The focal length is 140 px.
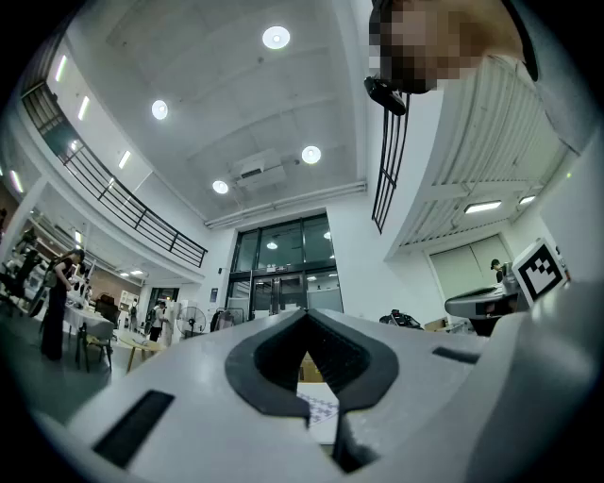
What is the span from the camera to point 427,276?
2941 mm

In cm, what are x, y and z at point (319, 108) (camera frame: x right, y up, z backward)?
(39.4, 325.4, -279.2)

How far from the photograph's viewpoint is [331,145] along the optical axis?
363.2cm

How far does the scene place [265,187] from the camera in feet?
15.420

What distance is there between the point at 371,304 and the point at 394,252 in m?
1.365

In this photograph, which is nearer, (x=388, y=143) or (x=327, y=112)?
(x=388, y=143)

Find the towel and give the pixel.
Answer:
(316, 408)

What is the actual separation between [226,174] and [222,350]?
525.6 centimetres

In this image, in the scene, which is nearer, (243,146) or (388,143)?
(388,143)

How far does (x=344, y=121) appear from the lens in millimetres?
3033

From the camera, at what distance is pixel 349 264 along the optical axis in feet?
11.933

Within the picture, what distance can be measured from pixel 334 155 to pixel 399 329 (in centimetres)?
467.7

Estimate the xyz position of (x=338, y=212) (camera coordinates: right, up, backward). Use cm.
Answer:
(111.0, 84.5, -445.0)

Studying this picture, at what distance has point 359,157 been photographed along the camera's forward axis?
3.656 meters

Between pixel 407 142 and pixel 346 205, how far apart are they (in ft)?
9.711

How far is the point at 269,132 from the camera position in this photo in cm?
328.7

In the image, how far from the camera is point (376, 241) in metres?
3.709
